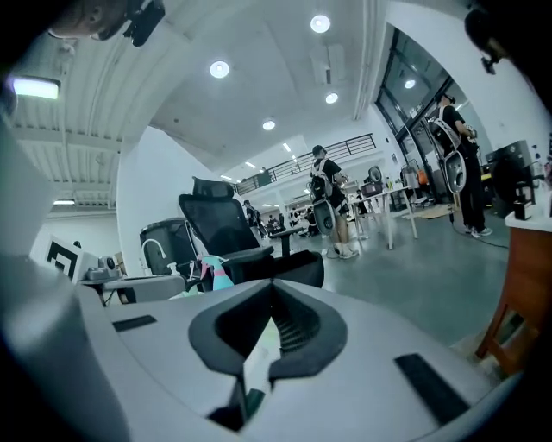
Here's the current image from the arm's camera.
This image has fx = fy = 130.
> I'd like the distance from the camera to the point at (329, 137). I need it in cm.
The depth of the point at (329, 137) is 503.7 cm.
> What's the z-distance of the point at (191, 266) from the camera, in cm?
The z-distance from the camera to the point at (191, 266) is 50.9 cm.
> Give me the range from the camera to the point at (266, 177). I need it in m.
The distance from the camera to the point at (266, 177) is 6.082 m.
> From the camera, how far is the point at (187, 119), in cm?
The estimated depth of the point at (187, 119) from the camera is 368.8 cm.
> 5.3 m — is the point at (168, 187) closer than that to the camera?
Yes
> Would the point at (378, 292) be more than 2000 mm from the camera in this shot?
No
